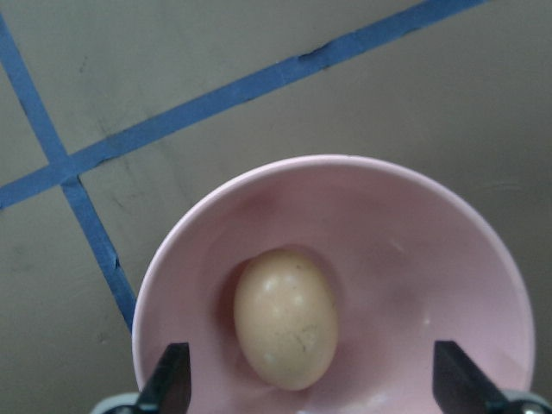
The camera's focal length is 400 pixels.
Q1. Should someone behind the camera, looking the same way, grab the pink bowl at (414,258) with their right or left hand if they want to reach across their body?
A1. left

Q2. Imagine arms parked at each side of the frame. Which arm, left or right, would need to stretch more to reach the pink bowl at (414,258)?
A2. left

